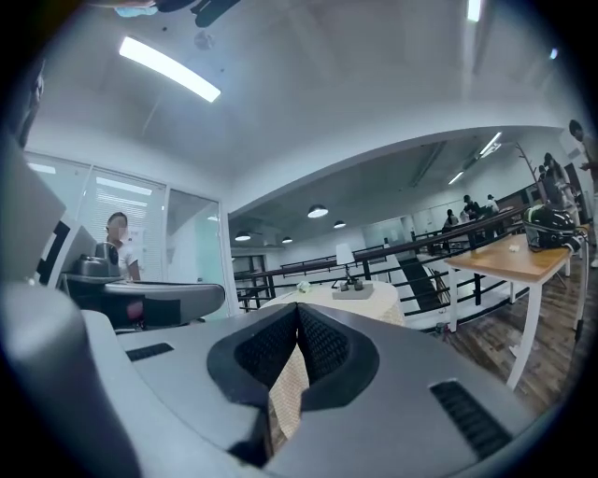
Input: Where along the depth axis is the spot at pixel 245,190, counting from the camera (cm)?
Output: 232.9 cm
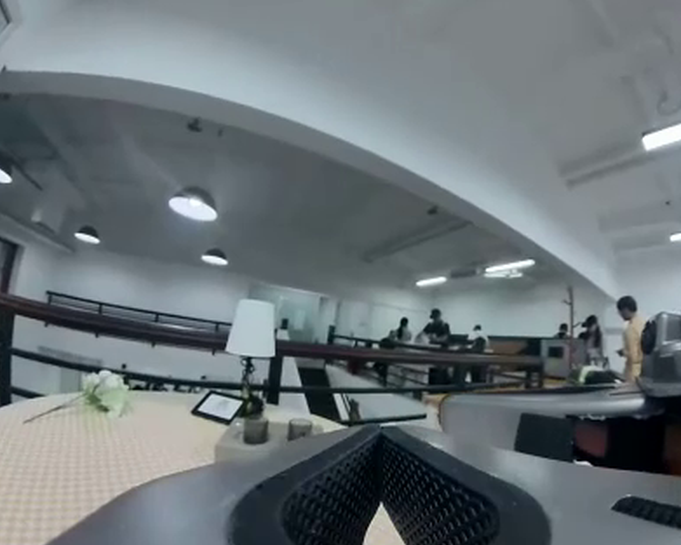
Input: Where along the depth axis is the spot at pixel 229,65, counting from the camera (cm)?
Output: 128.1 cm
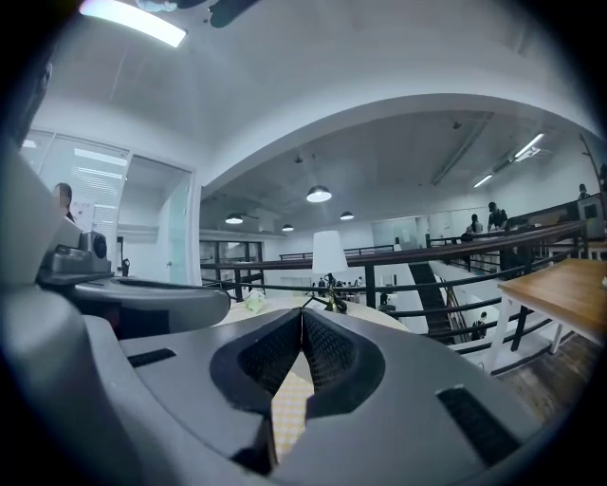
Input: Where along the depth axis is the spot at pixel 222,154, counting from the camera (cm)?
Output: 172.0 cm
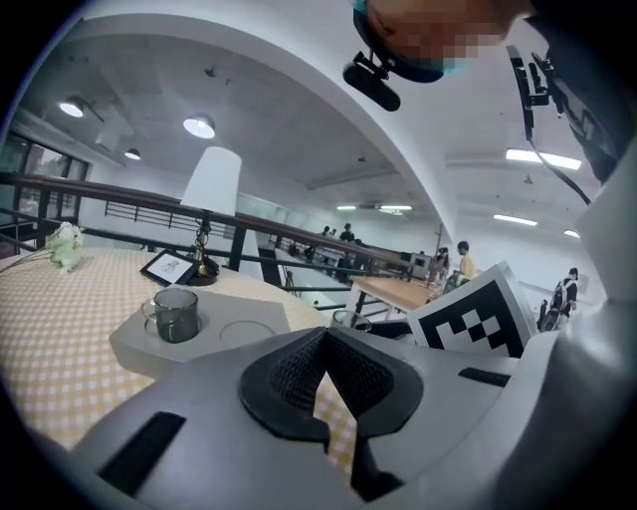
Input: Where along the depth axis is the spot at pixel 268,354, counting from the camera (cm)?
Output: 7.1 cm
